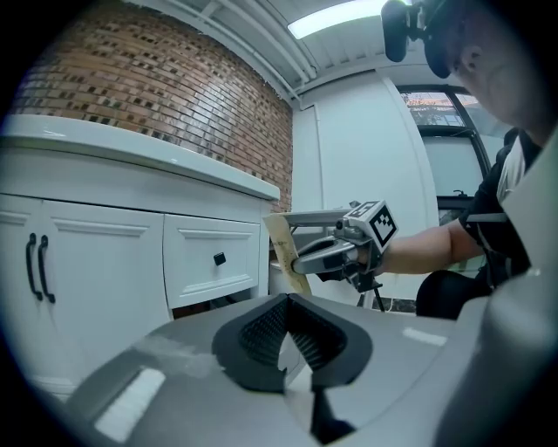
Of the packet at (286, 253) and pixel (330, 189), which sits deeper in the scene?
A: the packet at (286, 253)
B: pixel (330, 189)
B
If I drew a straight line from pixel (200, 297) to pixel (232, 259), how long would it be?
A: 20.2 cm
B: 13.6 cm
B
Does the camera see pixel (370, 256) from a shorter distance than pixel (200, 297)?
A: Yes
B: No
A
